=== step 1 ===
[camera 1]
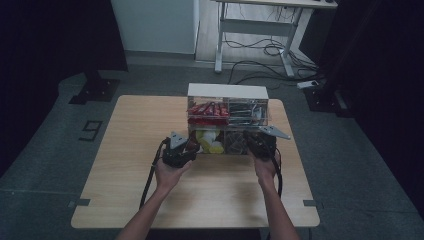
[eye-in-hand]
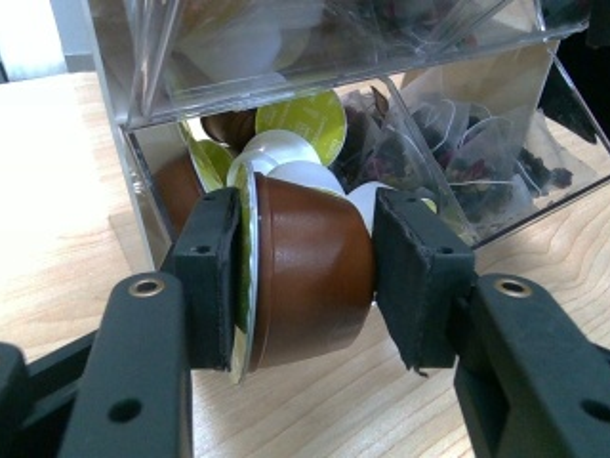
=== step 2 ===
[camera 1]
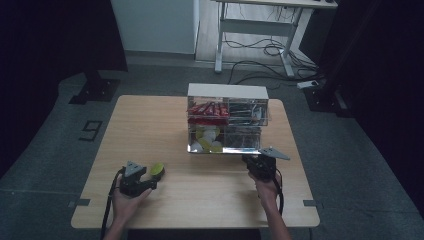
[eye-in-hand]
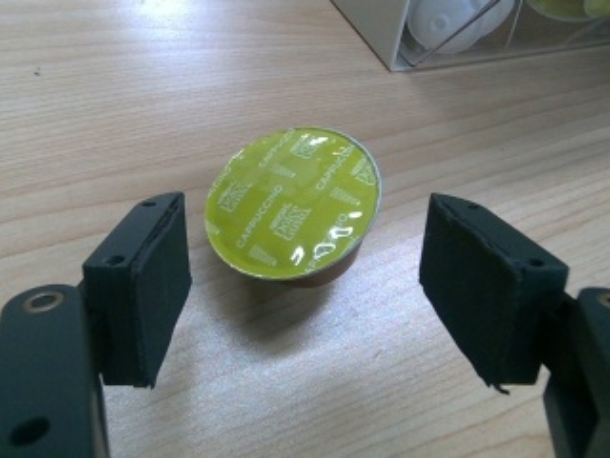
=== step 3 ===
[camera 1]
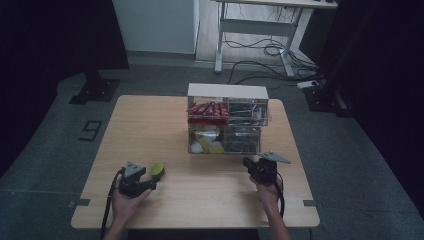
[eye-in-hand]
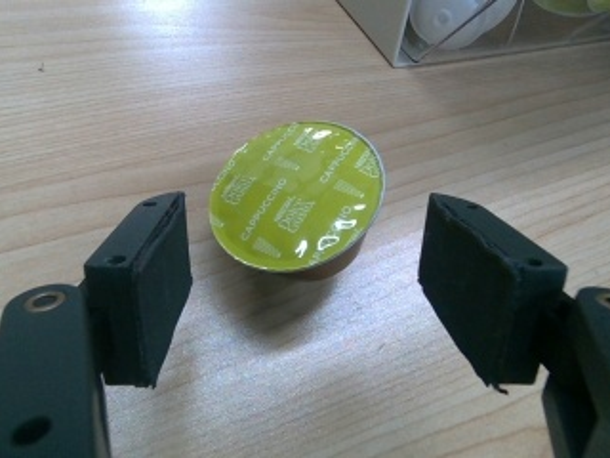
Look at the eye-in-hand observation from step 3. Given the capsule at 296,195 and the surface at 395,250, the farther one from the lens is the surface at 395,250.
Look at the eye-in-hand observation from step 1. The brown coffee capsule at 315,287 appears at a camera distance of 0.092 m.
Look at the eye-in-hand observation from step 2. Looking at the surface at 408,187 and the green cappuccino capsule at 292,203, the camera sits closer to the green cappuccino capsule at 292,203.
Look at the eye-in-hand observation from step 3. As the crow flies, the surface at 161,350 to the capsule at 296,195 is 0.057 m.
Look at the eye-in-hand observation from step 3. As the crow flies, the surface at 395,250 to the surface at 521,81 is 0.155 m.
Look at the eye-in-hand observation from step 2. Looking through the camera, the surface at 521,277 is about 0.076 m away.
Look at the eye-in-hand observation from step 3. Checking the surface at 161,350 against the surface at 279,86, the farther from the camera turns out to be the surface at 279,86.
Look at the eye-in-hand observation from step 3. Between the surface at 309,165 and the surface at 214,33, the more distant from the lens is the surface at 214,33.
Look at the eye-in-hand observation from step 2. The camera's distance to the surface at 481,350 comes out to 0.087 m.
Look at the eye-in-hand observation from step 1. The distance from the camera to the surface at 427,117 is 0.269 m.
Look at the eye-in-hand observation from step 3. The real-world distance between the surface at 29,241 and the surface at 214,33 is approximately 0.144 m.
